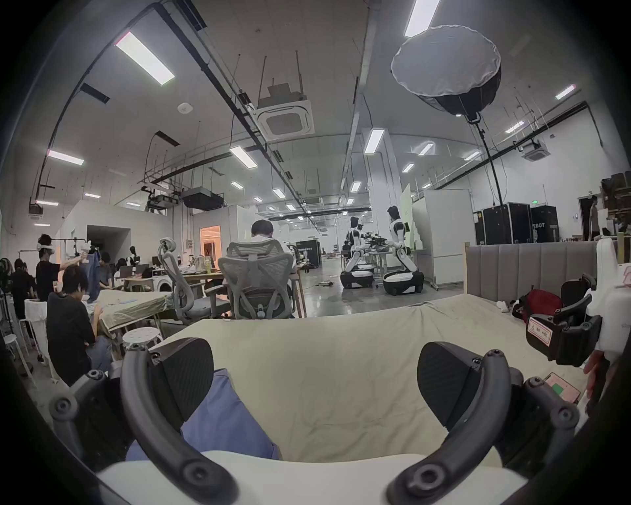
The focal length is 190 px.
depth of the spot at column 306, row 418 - 14.0 inches.
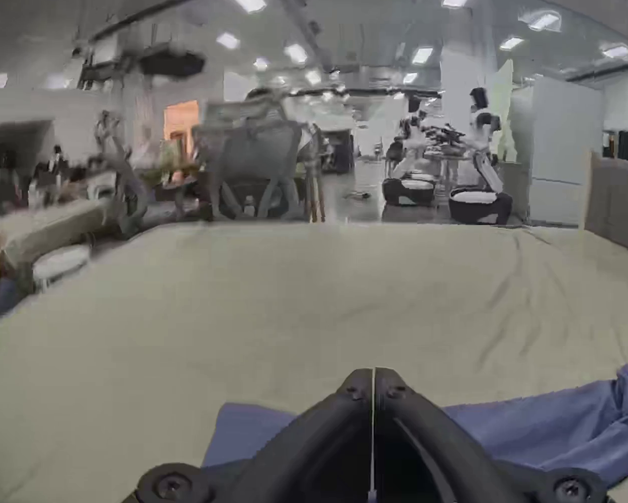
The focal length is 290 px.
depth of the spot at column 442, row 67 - 186.7 inches.
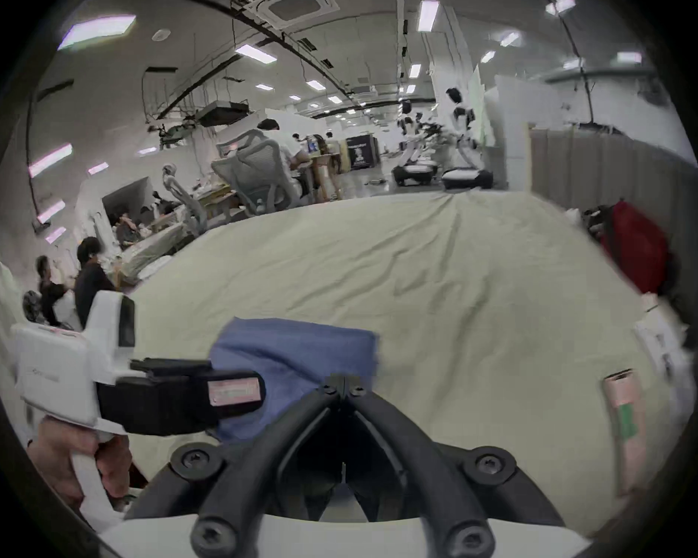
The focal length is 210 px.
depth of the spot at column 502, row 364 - 7.6 inches.
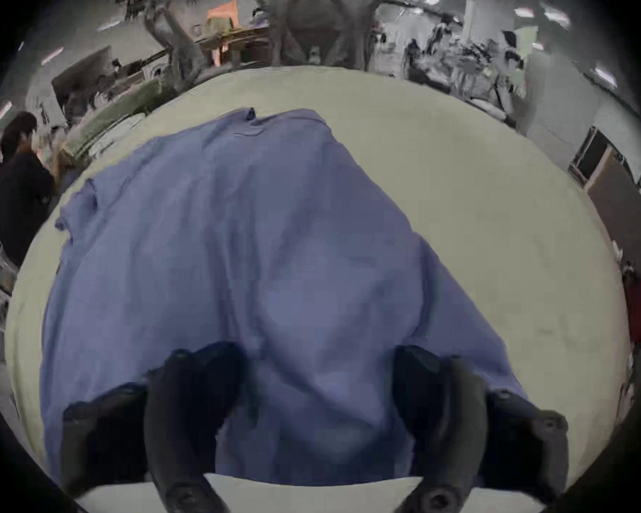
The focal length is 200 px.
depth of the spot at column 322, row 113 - 8.9 inches.
